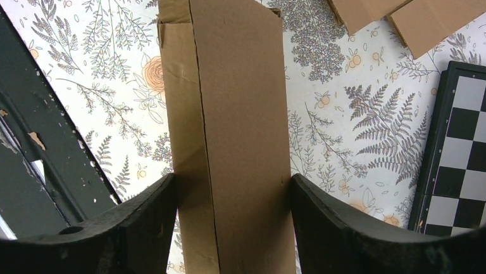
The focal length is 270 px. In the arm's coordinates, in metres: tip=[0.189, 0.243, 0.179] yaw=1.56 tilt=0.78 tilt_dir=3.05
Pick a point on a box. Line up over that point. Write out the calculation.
Box: pixel (220, 32)
Where the gripper would land: (234, 178)
Offset right in the picture: about -0.007 m
Offset up in the picture: about 0.067 m
Picture right, in the arm's axes = (cos(yaw), sin(yaw)) = (cos(1.56), sin(1.56)) = (0.011, 1.000)
Picture up, in the arm's axes = (-sin(yaw), cos(yaw)) = (-1.000, 0.011)
Move = offset right * picture right + offset up * picture up = -0.007 * (0.011, 1.000) + 0.067 * (-1.000, 0.011) = (-0.067, -0.006) m
New position = tip + move = (0.189, 0.243) + (-0.067, -0.006) = (0.122, 0.237) m
Length of the move = sqrt((-0.067)^2 + (-0.006)^2) = 0.067 m
Lined up to begin with (within 0.02 m)? 0.067 >= 0.02, so no
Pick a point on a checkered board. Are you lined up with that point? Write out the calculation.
Checkered board: pixel (457, 200)
Where the gripper would land: (234, 178)
Offset right in the picture: about 0.284 m
Offset up in the picture: about -0.069 m
Picture right, in the arm's axes = (cos(yaw), sin(yaw)) = (cos(1.56), sin(1.56)) = (0.011, 1.000)
Picture up, in the arm's axes = (-sin(yaw), cos(yaw)) = (-1.000, 0.011)
Move = offset right * picture right + offset up * picture up = 0.284 * (0.011, 1.000) + (-0.069) * (-1.000, 0.011) = (0.072, 0.283) m
New position = tip + move = (0.189, 0.243) + (0.072, 0.283) = (0.261, 0.526) m
Length of the move = sqrt(0.072^2 + 0.283^2) = 0.292 m
Lined up (within 0.02 m)? 0.292 >= 0.02, so no
